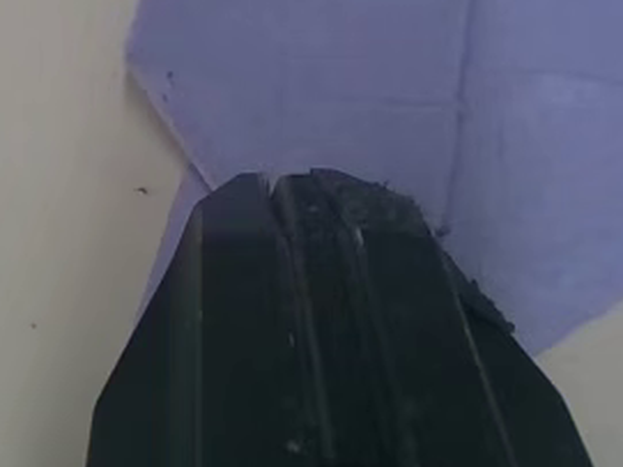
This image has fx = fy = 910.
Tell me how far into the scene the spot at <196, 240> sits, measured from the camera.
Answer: Somewhere near 7.3 centimetres.
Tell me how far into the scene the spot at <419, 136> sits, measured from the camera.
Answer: Somewhere near 9.9 centimetres.
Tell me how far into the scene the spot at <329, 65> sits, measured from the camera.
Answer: Somewhere near 10.2 centimetres.
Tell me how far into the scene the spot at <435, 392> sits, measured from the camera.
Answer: Somewhere near 6.3 centimetres.
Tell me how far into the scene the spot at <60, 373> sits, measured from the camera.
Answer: Somewhere near 9.5 centimetres.
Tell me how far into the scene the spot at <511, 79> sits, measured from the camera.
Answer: Somewhere near 10.2 centimetres.
